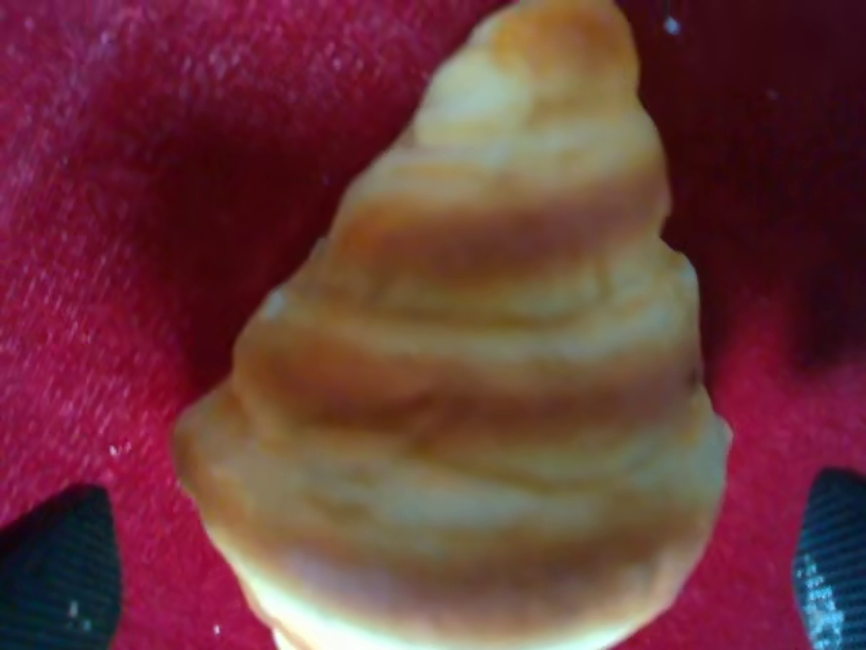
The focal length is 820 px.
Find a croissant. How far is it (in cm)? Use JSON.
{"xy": [474, 379], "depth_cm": 10.3}
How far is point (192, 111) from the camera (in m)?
0.122
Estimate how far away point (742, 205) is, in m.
0.135
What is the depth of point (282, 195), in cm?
12.9
